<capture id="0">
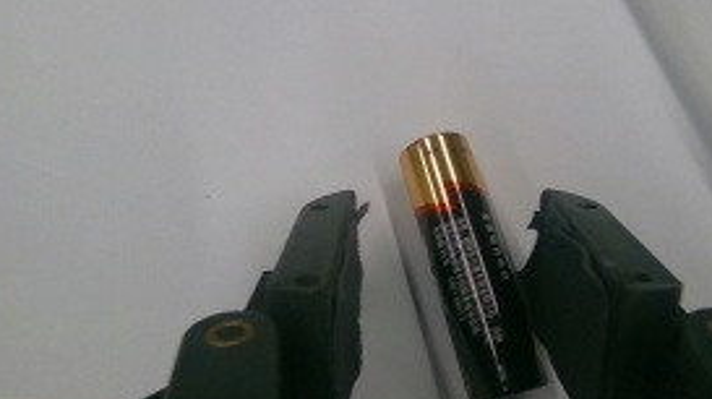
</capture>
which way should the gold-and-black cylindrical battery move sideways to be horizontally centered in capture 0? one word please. left
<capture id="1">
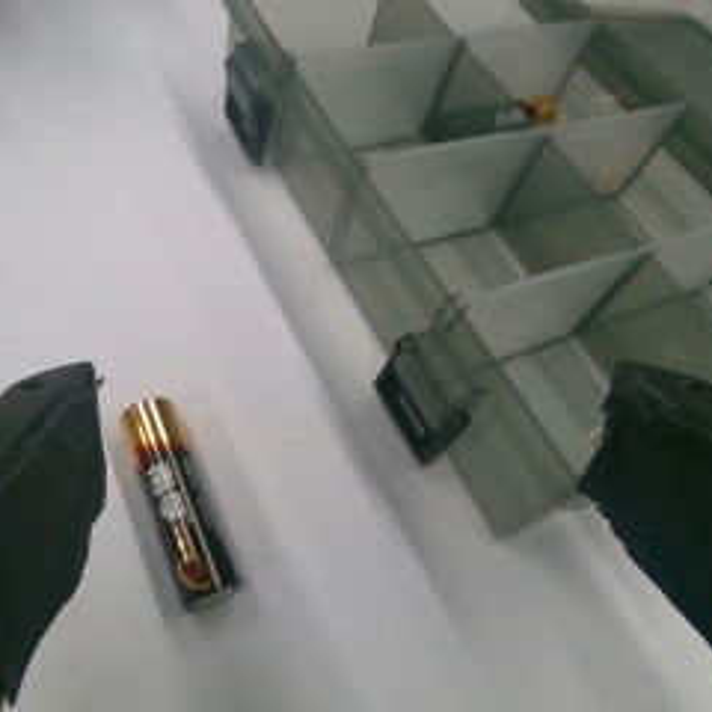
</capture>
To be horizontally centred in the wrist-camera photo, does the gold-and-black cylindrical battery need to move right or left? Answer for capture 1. right
